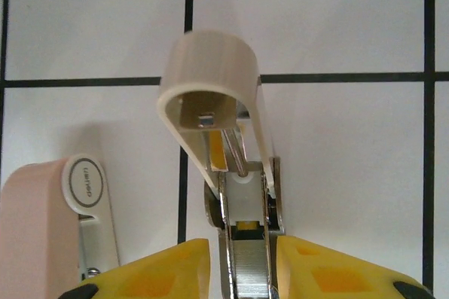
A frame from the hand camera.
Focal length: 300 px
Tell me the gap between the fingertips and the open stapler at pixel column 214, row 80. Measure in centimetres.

6.1 centimetres

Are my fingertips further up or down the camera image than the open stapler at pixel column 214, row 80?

down

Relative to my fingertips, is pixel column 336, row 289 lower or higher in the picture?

lower

